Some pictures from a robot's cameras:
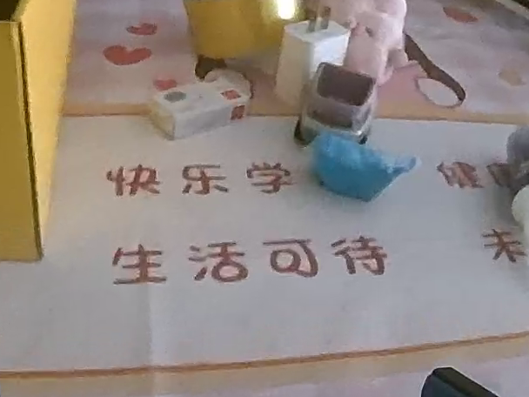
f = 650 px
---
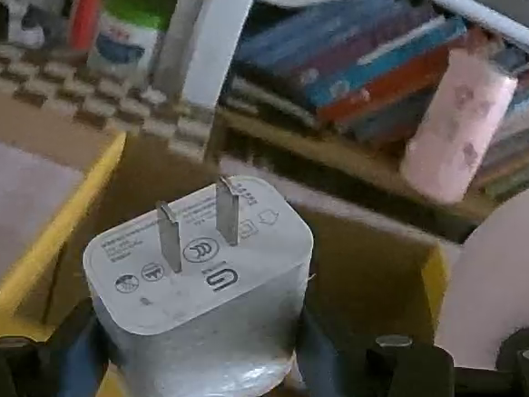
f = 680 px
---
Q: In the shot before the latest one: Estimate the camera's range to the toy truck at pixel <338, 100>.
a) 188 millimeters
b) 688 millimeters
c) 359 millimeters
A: c
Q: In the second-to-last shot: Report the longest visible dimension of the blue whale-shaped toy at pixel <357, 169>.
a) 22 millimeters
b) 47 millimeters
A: b
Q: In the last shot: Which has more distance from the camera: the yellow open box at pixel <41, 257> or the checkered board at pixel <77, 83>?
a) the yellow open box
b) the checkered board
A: b
